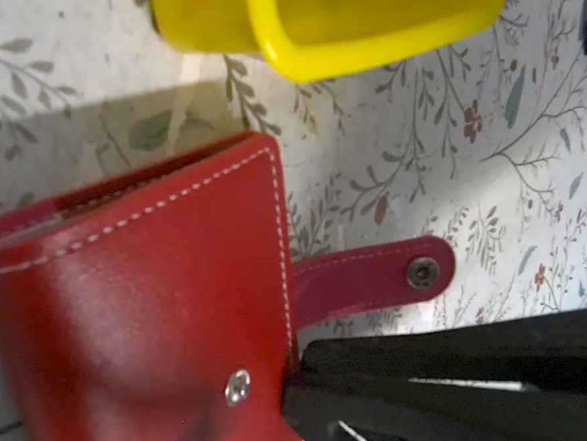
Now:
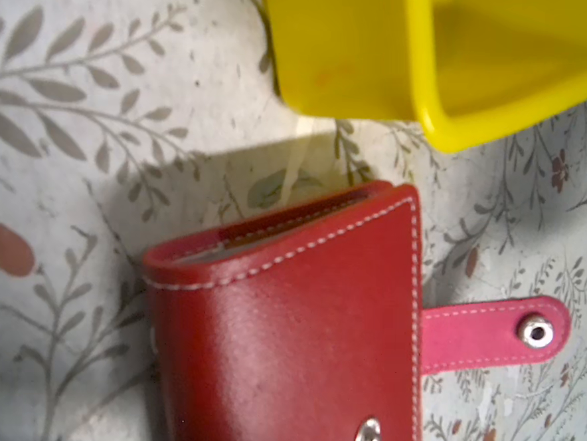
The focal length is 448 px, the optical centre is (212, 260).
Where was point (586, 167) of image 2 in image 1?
[499, 119]
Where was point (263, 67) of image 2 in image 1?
[138, 0]
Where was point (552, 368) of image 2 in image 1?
[467, 311]
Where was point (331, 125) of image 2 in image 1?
[220, 65]
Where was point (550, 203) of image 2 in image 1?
[462, 153]
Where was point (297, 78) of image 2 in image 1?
[168, 11]
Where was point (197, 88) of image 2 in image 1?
[61, 18]
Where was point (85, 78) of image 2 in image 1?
out of view
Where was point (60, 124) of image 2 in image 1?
out of view
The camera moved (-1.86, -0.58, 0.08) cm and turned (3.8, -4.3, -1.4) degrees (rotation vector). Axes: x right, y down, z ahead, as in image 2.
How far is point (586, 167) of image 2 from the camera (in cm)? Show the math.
Match in image 1: (499, 119)
Lens distortion: small, but non-square pixels can throw off triangulation
Estimated depth ≈ 21.6 cm
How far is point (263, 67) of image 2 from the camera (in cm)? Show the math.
Match in image 1: (138, 0)
Lens distortion: small, but non-square pixels can throw off triangulation
Estimated depth ≈ 10.0 cm
